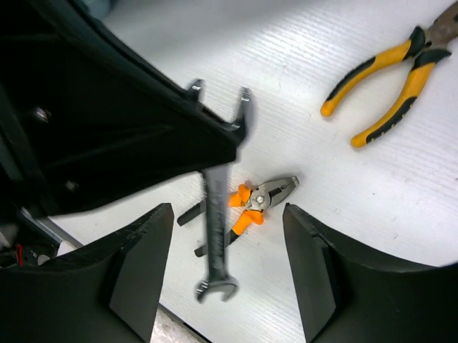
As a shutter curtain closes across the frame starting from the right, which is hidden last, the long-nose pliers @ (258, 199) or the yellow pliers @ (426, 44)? the long-nose pliers
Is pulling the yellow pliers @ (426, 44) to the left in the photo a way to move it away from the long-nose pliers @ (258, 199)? no
